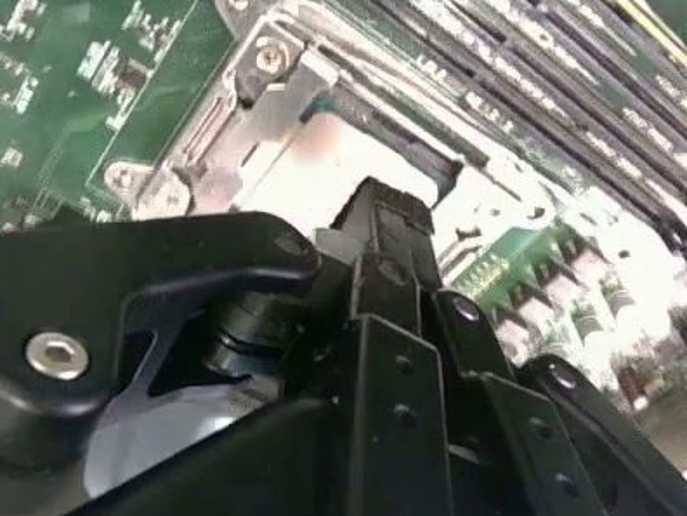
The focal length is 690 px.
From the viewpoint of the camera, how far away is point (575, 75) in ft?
0.541

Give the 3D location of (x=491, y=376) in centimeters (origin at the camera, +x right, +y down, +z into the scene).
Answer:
(2.3, 1.8, 10.5)

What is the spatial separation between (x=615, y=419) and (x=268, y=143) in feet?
0.329

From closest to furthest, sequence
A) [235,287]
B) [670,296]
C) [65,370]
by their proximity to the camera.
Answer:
[65,370], [235,287], [670,296]

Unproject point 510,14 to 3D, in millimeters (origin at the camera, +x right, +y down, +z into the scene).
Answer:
(38, -55, 156)

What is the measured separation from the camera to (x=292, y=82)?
0.160m

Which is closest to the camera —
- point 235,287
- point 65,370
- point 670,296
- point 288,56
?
point 65,370

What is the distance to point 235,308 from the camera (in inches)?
4.25

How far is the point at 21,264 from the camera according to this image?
8.2 cm

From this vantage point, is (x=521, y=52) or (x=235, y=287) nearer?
(x=235, y=287)

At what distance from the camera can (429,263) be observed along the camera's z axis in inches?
5.77

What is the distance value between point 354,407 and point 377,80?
0.101 m

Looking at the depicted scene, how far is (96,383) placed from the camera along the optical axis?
0.072m

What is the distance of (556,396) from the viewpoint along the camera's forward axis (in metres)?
0.116

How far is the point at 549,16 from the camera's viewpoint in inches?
6.15

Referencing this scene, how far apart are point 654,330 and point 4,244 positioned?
197 mm

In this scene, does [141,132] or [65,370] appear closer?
[65,370]

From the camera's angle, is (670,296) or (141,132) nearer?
(141,132)

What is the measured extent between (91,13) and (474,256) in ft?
0.382

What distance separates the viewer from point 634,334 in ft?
0.720

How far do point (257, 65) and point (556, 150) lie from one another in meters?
0.079

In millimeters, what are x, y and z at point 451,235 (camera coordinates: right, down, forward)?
(30, -6, 189)
